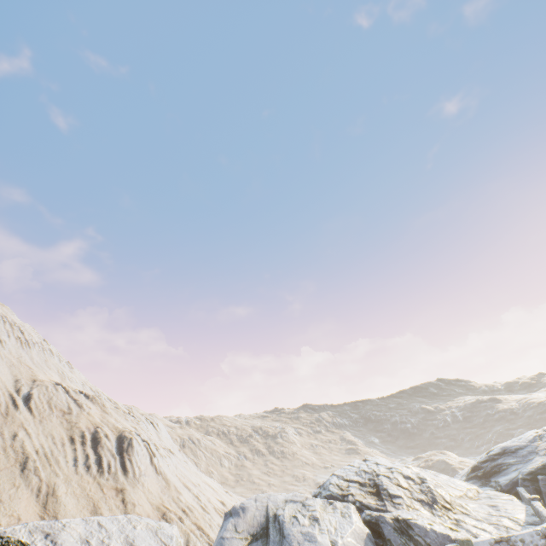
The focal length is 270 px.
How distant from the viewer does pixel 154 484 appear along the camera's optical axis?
33.0 metres

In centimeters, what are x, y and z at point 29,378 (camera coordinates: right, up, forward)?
(-3906, -1690, 4378)

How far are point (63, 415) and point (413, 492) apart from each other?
43.8 meters

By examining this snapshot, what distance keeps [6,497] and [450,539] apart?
34998 mm

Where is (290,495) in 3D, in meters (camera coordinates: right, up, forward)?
(1.34, -16.98, 20.86)

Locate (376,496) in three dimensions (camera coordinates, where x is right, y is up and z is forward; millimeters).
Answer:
(8395, -18068, 22109)

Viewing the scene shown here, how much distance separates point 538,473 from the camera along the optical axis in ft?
77.5

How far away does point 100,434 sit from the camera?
36.3m

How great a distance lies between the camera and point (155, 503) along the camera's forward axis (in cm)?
3009

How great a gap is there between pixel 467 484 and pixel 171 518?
30.8 m

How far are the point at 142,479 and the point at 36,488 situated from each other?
415 inches

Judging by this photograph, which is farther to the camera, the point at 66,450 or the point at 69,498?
the point at 66,450

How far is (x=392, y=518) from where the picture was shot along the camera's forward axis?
1762 cm

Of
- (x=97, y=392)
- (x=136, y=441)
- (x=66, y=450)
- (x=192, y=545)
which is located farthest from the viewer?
(x=97, y=392)

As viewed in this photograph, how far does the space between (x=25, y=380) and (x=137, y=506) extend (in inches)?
1156

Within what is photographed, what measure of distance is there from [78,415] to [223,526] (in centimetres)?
3360

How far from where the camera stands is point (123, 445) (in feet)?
118

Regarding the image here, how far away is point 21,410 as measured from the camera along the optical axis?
35125mm

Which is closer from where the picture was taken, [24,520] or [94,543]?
[94,543]

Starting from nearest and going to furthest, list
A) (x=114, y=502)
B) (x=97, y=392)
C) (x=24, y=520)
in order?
1. (x=24, y=520)
2. (x=114, y=502)
3. (x=97, y=392)

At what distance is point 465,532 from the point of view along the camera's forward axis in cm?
1777

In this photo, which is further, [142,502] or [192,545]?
[142,502]

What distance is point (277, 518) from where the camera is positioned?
1780 cm
